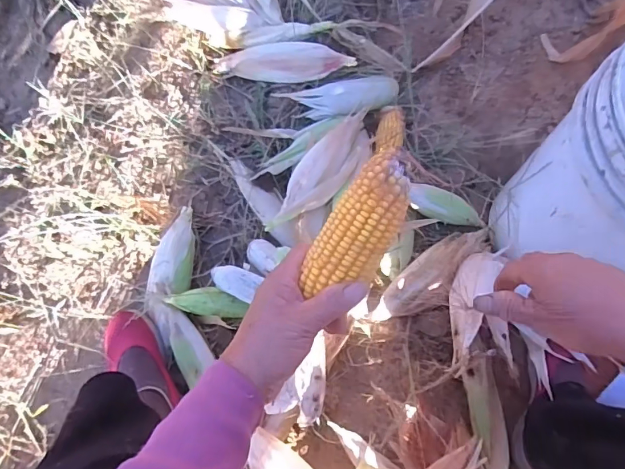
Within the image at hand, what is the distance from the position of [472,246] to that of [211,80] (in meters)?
0.60

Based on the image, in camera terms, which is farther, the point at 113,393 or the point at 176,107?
the point at 176,107

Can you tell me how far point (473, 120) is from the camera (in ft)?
2.81

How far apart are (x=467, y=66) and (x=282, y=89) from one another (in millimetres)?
388

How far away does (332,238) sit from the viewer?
324 mm

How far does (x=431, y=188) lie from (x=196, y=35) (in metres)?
0.56

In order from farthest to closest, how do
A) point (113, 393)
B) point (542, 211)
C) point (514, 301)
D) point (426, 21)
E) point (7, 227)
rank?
point (426, 21) → point (7, 227) → point (542, 211) → point (113, 393) → point (514, 301)

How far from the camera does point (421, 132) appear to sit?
85.1cm

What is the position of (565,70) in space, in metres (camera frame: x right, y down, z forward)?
(0.502, -0.325, 0.861)

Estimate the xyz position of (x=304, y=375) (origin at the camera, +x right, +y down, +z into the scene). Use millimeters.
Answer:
(-13, 227, 698)

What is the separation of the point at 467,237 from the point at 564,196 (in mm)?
178

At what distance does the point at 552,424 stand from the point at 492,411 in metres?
0.08

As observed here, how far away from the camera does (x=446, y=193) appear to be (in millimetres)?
785

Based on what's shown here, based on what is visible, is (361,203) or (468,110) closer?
(361,203)

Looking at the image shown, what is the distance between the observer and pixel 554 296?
31.9 cm

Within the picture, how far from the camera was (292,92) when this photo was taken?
864 mm

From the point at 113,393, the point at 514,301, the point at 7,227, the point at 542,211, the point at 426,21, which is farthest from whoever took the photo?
the point at 426,21

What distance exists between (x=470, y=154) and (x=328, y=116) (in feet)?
0.93

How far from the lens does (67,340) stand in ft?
2.53

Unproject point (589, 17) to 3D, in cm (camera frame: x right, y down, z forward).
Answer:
(56.2, -44.0, 88.1)

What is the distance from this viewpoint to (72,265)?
83.0cm

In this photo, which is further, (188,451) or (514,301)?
(514,301)

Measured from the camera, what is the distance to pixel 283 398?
27.46 inches
